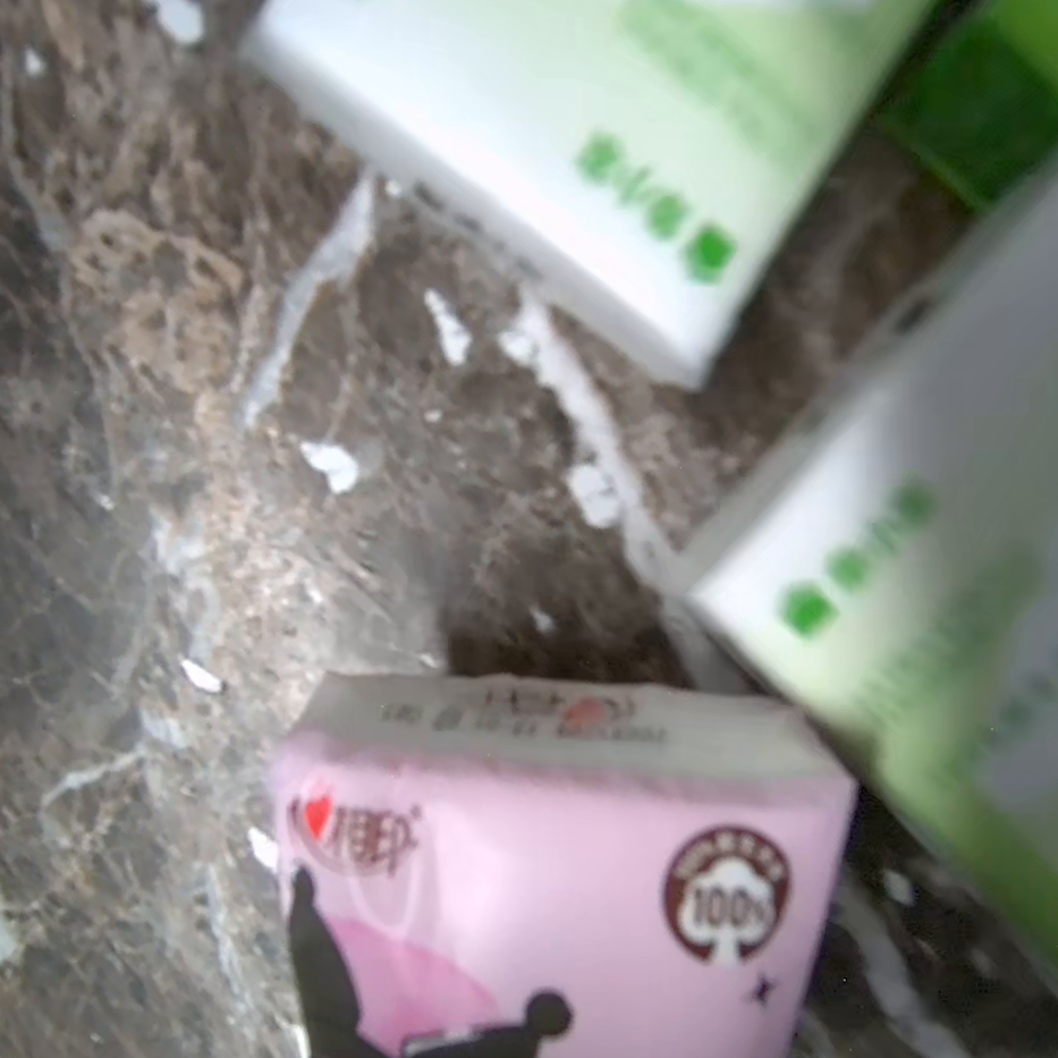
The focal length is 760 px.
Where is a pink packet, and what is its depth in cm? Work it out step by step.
Position in the image: (565, 856)
Edge pixels: (298, 989), (804, 993)
Size in pixels = √((804 - 298)² + (993 - 989)²) = 506 px
Actual size ≈ 4.5 cm
Distance = focal length · actual size / size in pixels = 760 · 4.5 / 506 = 6.8 cm
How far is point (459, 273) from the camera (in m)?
0.10
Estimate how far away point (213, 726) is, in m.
0.11
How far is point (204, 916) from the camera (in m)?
0.12
